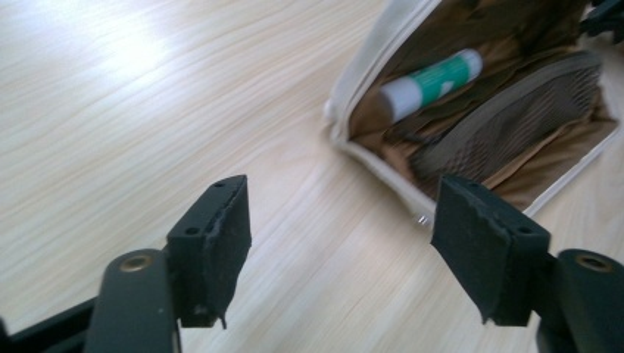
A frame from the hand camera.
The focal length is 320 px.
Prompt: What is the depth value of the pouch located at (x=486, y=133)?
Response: It's 185 mm away.

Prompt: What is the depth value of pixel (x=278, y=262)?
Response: It's 171 mm away.

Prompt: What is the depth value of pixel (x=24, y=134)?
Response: It's 191 mm away.

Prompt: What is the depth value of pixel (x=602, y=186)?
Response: It's 224 mm away.

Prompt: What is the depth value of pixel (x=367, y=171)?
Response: It's 206 mm away.

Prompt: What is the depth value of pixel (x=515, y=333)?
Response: It's 167 mm away.

